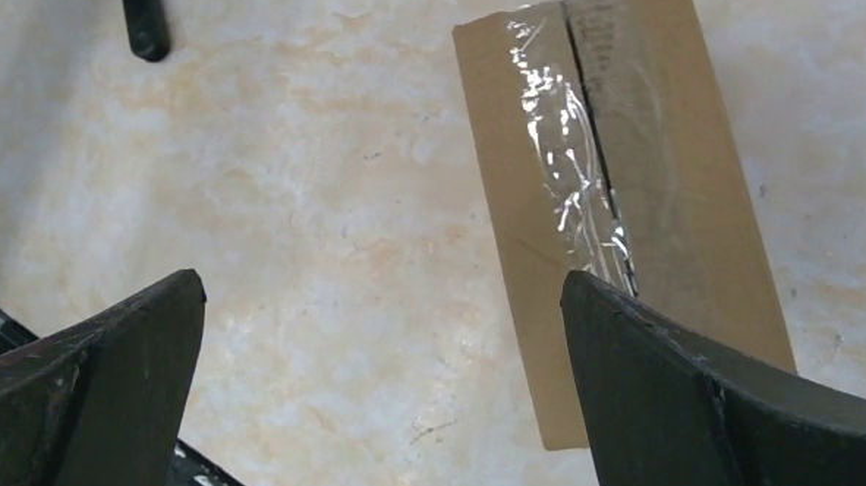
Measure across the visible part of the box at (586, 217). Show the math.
Actual span ≈ 9.5 cm
Endpoints: (496, 240), (744, 179)
Span in the image = √((744 - 496)² + (240 - 179)²) = 255 px
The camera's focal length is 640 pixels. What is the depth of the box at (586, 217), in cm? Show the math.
Distance from the camera = focal length × actual span / span in the image = 640 × 9.5 / 255 = 23.8 cm
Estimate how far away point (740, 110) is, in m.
0.346
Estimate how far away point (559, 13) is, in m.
0.254
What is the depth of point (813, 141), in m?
0.335
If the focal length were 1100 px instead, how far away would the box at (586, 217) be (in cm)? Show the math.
Distance from the camera = focal length × actual span / span in the image = 1100 × 9.5 / 255 = 41.0 cm
